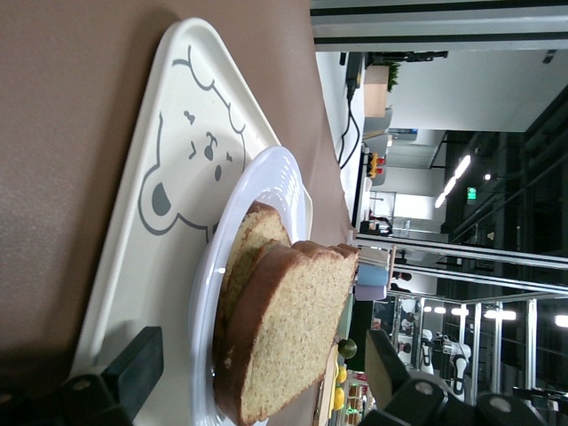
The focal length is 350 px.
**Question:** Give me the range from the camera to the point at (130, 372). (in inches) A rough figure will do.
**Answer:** 5 in.

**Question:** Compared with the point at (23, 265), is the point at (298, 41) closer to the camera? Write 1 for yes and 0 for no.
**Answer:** 0

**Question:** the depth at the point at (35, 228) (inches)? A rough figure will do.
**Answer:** 4 in.

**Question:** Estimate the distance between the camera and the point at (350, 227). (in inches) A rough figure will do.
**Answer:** 53 in.

